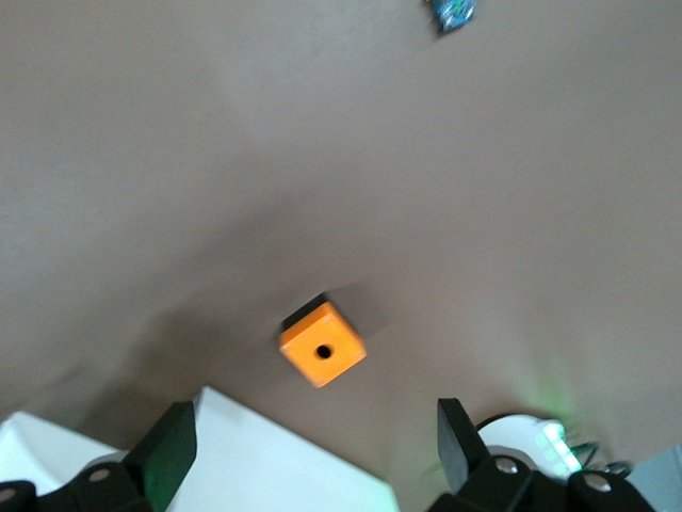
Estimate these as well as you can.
- jaw tips to the orange holed cube near 318,341 forward along the gripper's pointing direction (cm): 32
